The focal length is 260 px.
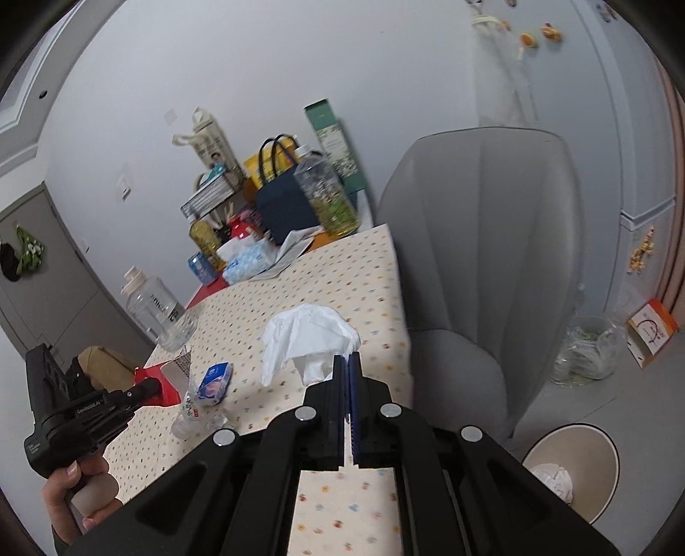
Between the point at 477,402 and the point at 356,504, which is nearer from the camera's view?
the point at 356,504

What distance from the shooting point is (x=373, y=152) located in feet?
2.839

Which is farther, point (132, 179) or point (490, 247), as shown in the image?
point (132, 179)

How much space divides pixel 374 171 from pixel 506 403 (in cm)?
86.3

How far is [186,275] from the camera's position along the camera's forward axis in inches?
48.61

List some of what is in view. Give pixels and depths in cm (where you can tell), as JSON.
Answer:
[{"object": "grey chair", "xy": [480, 257], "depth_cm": 46.1}, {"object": "crumpled white tissue", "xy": [306, 342], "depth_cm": 13.7}, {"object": "beige trash bin", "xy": [574, 471]}, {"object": "clear bag", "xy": [587, 351]}]

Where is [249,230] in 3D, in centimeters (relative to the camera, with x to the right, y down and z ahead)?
(-27.4, -18.5, 72.4)

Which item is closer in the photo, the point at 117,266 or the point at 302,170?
the point at 302,170

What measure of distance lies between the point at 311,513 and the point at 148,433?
391mm

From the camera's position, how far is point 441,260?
552 mm

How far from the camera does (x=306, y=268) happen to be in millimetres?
554

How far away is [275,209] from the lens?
2.182 ft

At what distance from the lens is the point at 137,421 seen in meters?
0.392

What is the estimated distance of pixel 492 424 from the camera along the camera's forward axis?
403mm

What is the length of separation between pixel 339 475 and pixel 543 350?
317mm

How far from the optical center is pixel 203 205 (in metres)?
0.866

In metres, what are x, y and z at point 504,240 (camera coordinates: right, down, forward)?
(0.273, -0.089, 0.380)

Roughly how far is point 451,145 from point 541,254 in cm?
29.2
